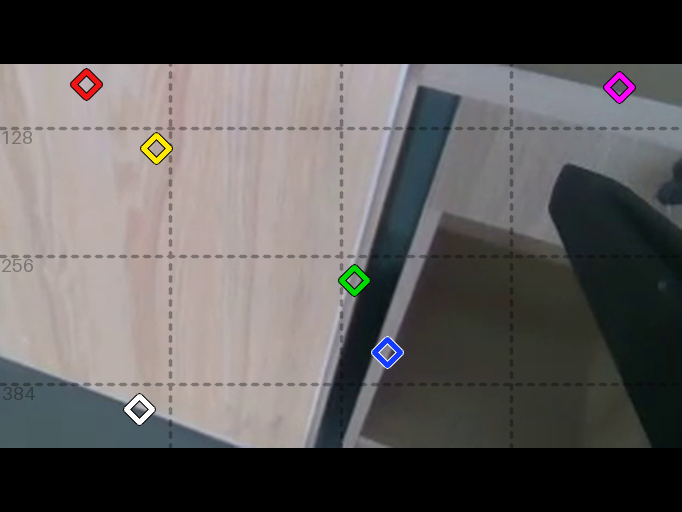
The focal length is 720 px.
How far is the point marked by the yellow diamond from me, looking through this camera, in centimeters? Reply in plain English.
The point marked by the yellow diamond has a depth from the camera of 56.4 cm.
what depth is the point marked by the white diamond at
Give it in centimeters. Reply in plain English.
The point marked by the white diamond lies at roughly 99.7 cm from the camera.
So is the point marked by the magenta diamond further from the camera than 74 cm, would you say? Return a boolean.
false
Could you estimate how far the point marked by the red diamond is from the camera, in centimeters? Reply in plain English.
The camera is separated from the point marked by the red diamond by 52.7 cm.
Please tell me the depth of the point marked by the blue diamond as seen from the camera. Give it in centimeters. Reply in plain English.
The range from the camera to the point marked by the blue diamond is 75.2 cm.
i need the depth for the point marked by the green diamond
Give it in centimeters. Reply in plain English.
The range from the camera to the point marked by the green diamond is 63.6 cm.
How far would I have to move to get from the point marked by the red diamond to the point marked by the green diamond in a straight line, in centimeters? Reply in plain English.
In the real scene, the point marked by the red diamond and the point marked by the green diamond are separated by 27.8 cm, point to point.
